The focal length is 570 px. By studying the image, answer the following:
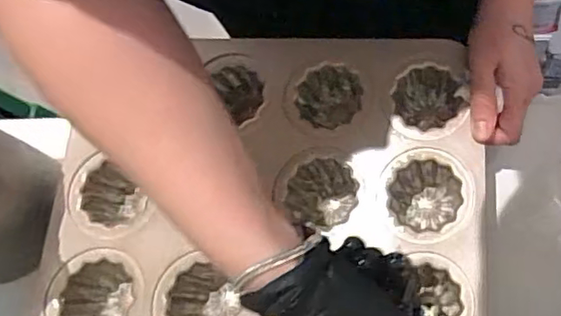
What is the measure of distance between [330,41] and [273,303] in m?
0.230

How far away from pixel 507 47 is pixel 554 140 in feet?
0.334

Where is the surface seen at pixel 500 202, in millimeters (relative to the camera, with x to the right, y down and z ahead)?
(180, 37, 440)

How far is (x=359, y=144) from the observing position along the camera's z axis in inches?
16.98

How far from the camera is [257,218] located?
319mm

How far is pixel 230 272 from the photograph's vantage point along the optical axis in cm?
31.6

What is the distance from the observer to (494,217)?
1.439ft

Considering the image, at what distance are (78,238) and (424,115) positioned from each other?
0.282 meters

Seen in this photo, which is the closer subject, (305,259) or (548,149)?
(305,259)

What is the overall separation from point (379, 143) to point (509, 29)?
0.431 ft

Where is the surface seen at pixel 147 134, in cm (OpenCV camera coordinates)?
(-6.4, -1.3, 31.8)

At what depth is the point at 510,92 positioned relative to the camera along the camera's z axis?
0.397 metres

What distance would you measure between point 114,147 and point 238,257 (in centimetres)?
8.4

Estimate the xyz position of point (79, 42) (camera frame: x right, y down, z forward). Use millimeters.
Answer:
(-95, -58, 314)

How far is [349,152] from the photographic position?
432 mm

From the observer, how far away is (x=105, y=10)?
1.040 ft

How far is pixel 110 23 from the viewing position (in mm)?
317

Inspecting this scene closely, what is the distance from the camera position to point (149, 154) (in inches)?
12.52

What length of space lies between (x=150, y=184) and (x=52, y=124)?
250 millimetres
